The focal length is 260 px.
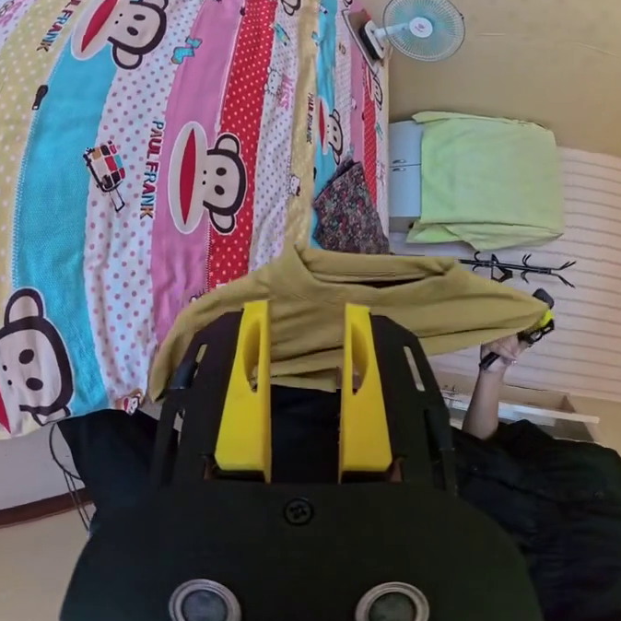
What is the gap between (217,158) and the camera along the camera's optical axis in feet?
1.250

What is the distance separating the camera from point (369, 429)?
0.069 meters

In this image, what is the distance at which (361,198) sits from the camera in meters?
0.743

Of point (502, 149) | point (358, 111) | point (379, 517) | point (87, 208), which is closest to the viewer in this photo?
point (379, 517)

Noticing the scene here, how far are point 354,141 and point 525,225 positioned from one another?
1.394 meters

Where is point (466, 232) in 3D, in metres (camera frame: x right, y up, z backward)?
(1.072, 0.533, -1.544)

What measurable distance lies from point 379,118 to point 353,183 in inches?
17.35

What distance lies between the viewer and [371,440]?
67 millimetres

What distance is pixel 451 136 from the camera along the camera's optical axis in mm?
1359

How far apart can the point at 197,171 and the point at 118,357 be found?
0.304 m

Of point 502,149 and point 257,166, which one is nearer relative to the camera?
point 257,166

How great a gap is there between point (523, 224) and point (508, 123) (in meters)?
0.711

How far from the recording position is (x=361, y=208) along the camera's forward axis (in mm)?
751

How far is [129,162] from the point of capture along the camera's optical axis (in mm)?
271

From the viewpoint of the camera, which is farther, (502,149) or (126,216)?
(502,149)

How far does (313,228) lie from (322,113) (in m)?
0.323

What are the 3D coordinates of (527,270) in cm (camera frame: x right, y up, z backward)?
(156.3, 28.6, -146.5)

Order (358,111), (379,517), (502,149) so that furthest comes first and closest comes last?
(502,149) > (358,111) > (379,517)

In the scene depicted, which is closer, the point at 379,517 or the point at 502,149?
the point at 379,517

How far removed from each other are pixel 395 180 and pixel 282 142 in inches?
53.77

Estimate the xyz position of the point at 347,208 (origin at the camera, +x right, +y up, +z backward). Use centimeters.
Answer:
(10.6, 28.9, -69.9)

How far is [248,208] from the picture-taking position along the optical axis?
0.456m

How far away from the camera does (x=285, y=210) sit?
53.8cm
